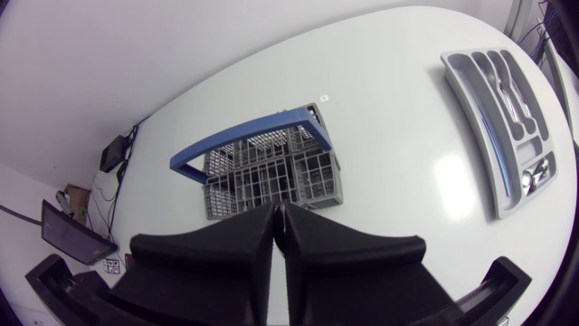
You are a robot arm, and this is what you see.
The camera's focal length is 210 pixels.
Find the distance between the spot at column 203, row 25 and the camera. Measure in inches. approximately 18.8 in
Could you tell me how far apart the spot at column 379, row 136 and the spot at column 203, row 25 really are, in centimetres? approximately 54.3 cm
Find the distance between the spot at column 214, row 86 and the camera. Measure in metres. approximately 0.622 m
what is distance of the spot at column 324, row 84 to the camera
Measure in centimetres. approximately 46.0 cm
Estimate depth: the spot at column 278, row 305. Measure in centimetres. approximately 32.7 cm
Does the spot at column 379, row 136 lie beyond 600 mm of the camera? no
